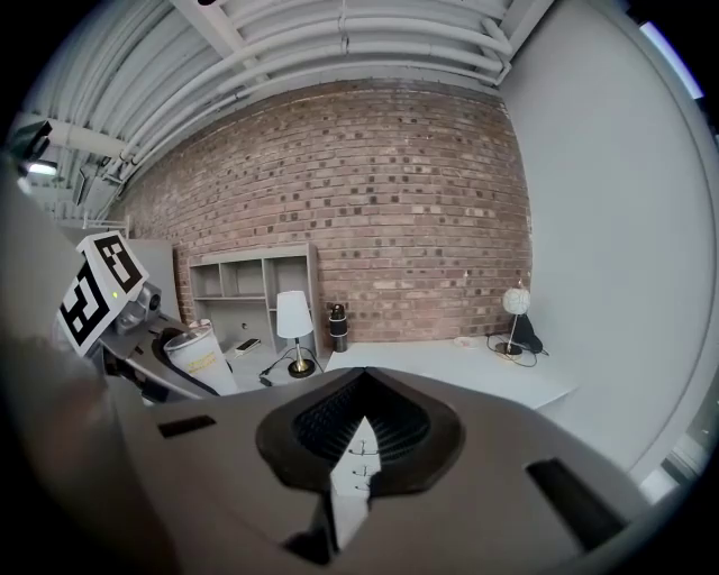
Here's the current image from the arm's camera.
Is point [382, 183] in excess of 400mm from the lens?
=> yes
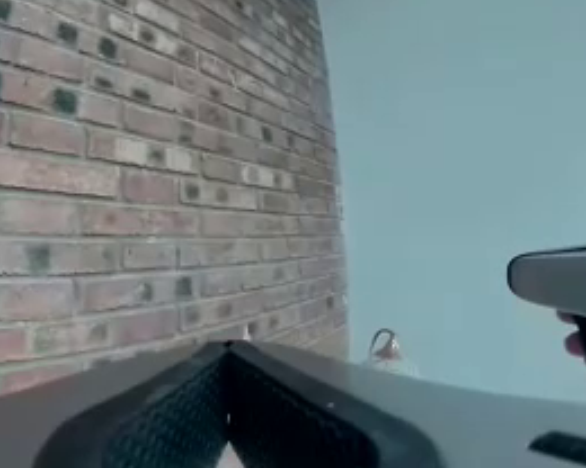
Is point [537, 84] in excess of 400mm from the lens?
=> yes
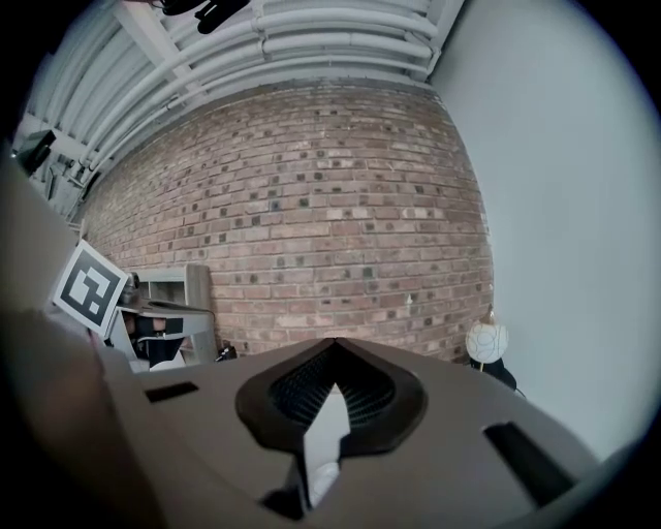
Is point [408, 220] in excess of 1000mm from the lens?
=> no
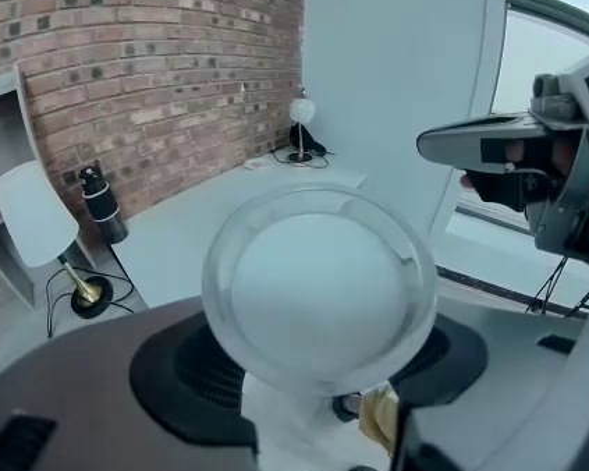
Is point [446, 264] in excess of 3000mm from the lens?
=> no
